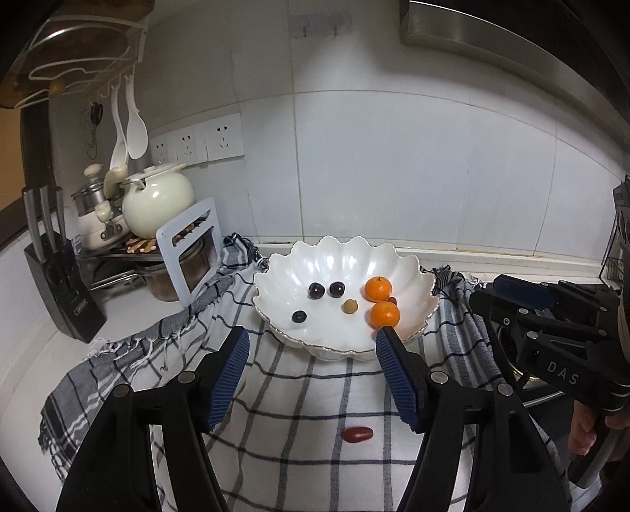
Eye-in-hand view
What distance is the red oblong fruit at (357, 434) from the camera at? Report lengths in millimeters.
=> 211 mm
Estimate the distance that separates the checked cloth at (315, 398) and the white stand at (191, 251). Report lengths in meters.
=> 0.345 m
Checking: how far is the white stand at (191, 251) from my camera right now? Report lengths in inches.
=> 16.9 in
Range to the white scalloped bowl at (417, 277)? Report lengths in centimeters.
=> 38.4 cm
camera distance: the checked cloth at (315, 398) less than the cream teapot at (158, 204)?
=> yes
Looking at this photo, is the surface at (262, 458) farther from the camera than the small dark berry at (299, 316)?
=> no
